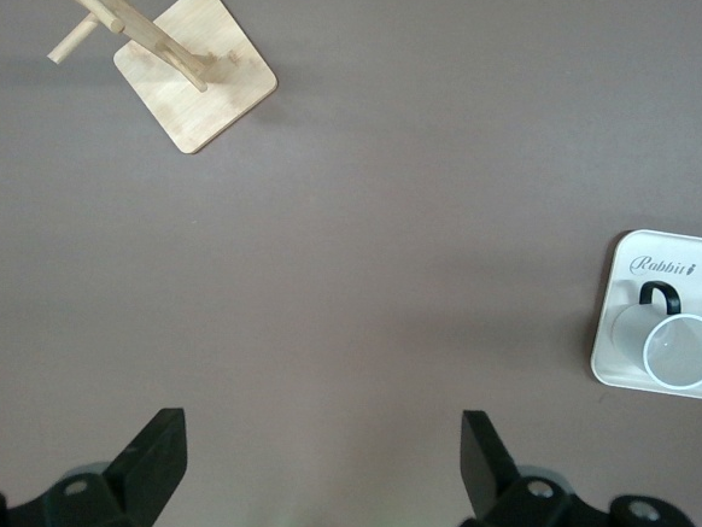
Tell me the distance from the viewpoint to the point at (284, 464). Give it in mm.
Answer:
692 mm
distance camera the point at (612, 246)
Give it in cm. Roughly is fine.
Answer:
63 cm
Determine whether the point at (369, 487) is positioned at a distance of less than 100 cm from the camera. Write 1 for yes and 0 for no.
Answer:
1
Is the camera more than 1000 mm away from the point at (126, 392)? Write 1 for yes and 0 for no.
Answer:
0
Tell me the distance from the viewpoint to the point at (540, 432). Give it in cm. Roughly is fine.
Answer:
67 cm
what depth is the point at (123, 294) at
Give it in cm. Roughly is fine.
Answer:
66 cm
